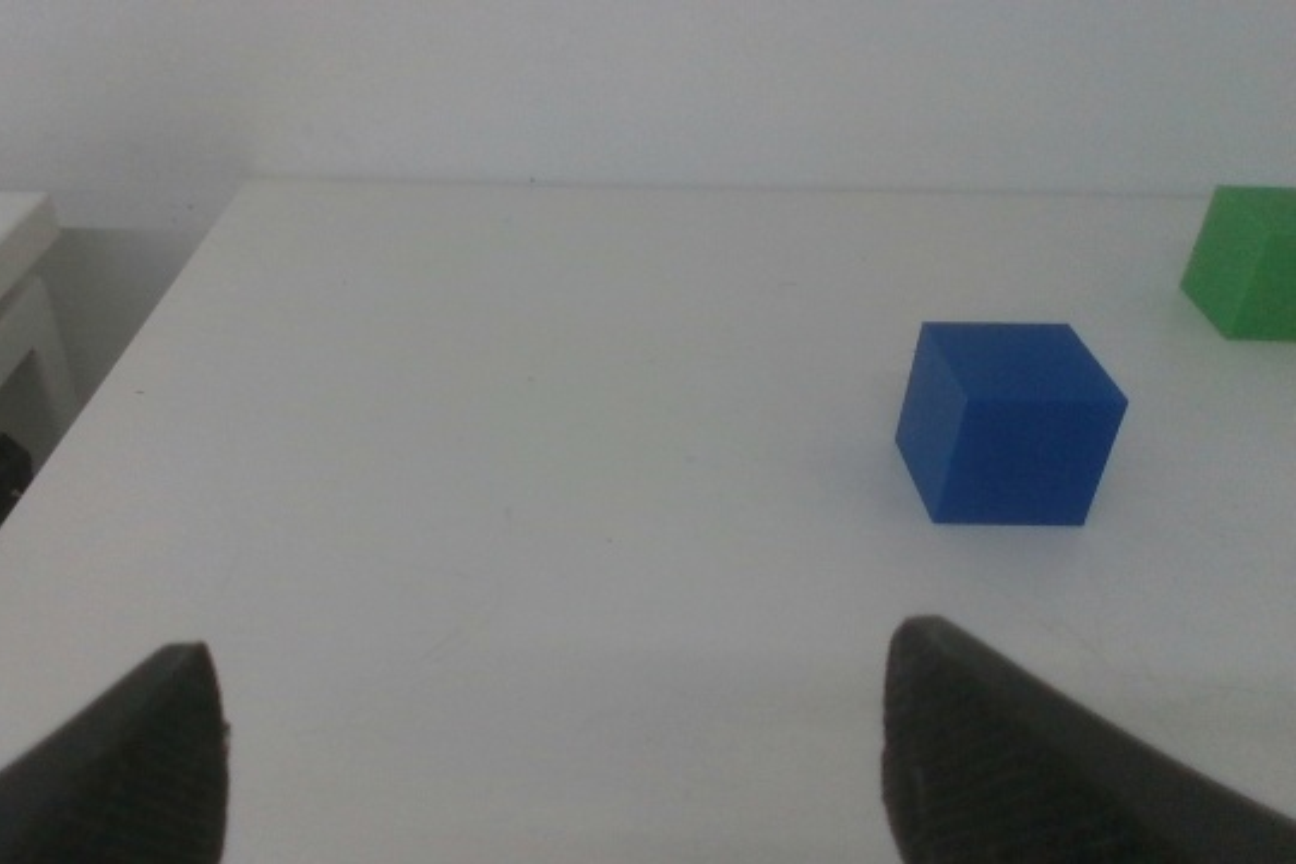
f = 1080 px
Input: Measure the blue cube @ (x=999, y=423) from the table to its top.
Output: roughly 2.1 in
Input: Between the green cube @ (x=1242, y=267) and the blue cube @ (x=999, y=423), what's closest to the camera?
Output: the blue cube
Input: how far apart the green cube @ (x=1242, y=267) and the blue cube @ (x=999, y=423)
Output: roughly 8.3 in
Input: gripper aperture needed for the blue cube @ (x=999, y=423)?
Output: roughly 2.8 in
